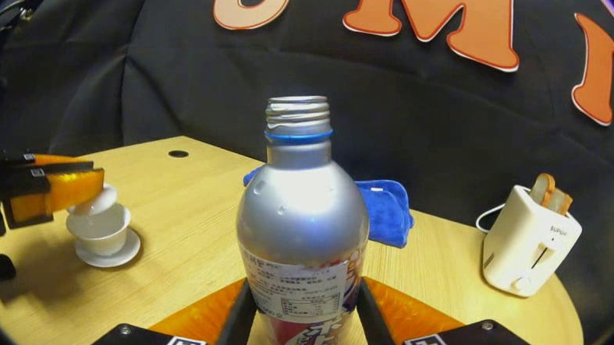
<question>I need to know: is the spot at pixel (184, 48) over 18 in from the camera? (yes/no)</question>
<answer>yes</answer>
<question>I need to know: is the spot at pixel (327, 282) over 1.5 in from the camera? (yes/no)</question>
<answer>yes</answer>
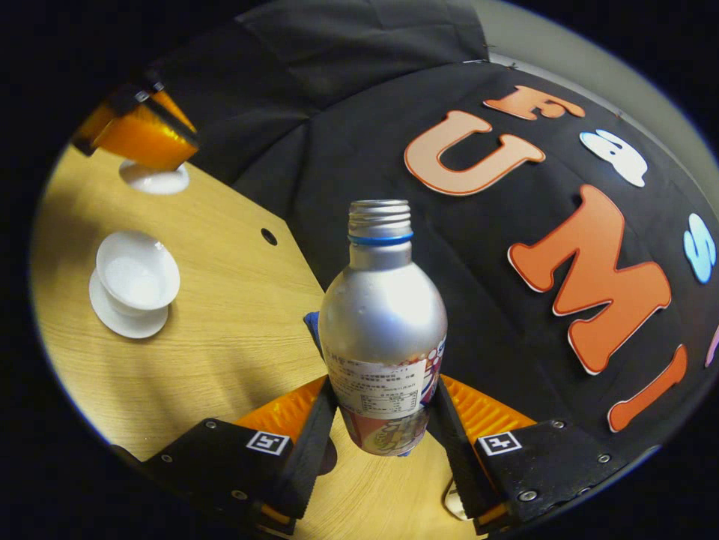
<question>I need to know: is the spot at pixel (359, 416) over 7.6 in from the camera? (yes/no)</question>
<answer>no</answer>
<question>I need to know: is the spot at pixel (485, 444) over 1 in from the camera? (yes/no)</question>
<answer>yes</answer>
